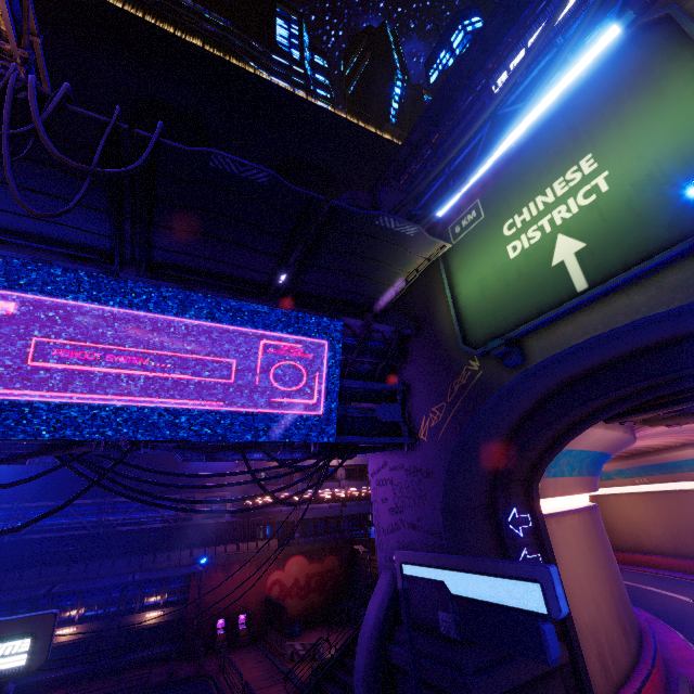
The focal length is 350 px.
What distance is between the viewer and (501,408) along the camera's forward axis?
38.2ft

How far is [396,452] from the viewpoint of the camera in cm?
1495

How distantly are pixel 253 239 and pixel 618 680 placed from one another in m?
21.9

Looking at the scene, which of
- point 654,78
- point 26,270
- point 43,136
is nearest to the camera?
point 43,136

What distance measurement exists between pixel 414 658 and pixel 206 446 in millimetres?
8895

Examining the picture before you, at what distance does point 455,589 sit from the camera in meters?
8.75

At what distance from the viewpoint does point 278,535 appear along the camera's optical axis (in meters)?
31.7

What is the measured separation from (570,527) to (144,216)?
20.9 meters

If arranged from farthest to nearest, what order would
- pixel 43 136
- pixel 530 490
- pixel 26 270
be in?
1. pixel 530 490
2. pixel 26 270
3. pixel 43 136

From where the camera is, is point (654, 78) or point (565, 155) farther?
point (565, 155)

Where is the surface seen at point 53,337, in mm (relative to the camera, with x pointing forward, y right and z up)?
(8742, -7390, 232)

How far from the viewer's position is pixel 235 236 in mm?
9656

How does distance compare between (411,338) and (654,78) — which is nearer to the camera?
(654,78)

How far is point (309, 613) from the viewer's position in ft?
95.8

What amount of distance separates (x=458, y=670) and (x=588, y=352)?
10.0m

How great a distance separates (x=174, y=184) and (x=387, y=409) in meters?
10.2

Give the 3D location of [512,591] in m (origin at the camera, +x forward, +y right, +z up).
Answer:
(7.46, 3.55, -5.25)

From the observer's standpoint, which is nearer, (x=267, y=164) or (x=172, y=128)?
(x=172, y=128)

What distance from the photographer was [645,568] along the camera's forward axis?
3825 centimetres

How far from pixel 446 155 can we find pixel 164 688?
31.6 meters

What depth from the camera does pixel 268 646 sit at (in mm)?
25016

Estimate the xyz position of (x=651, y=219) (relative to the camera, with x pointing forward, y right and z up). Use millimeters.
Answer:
(7348, 6441, 2698)

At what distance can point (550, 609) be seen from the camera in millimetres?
6695
